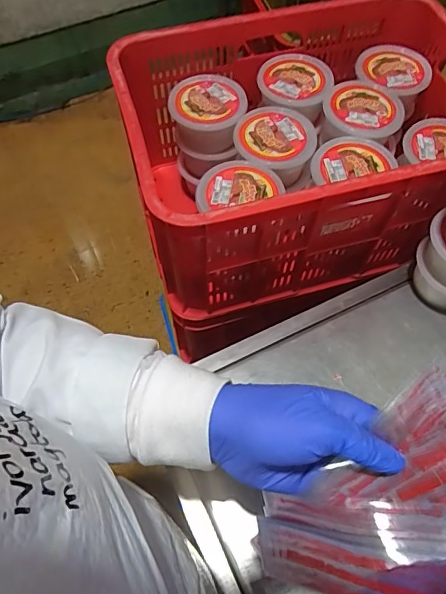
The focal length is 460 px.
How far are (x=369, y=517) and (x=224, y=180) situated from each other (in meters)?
0.456

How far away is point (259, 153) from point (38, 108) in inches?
70.02

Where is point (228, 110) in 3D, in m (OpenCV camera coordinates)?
(0.008, -0.281, 0.688)

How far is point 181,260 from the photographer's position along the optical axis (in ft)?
2.132

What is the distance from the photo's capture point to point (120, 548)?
22.0 cm

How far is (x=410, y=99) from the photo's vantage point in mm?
745

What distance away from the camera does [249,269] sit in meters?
0.678

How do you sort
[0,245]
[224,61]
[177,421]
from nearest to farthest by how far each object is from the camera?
[177,421], [224,61], [0,245]

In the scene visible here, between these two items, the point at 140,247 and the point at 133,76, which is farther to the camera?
the point at 140,247

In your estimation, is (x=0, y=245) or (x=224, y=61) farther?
(x=0, y=245)

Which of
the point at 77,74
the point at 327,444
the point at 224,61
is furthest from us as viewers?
the point at 77,74

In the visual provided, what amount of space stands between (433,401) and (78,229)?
5.605ft

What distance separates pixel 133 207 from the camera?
1.818 m

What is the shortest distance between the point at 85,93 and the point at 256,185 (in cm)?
177.0

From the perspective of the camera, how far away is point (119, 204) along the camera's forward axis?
1.853m

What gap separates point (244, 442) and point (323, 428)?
1.91 inches

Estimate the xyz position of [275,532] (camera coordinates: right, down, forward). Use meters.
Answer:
(0.036, 0.160, 0.310)

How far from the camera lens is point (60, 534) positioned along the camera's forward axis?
18.6 cm

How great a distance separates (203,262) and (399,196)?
0.279m

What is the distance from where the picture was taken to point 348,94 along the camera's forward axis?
69.1 centimetres

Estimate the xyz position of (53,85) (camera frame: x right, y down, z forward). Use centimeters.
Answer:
(-76.5, -95.8, 206.4)

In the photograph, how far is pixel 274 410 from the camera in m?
0.278

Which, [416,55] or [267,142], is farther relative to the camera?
[416,55]
